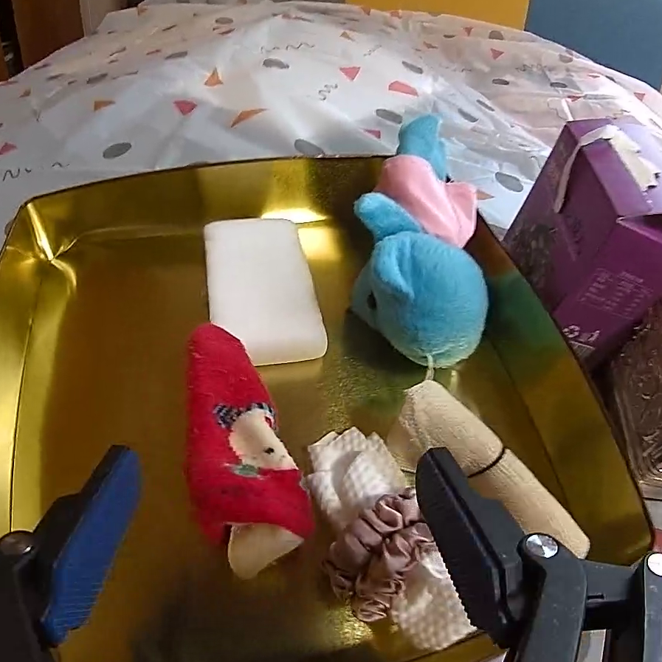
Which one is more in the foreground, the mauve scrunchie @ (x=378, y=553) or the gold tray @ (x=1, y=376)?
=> mauve scrunchie
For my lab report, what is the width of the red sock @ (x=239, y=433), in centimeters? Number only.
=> 4.0
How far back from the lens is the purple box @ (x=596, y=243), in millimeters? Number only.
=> 176
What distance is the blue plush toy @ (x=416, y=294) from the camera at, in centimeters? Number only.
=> 19.4
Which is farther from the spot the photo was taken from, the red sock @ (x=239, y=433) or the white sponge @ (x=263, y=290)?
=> white sponge
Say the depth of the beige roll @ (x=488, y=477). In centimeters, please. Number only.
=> 16.2
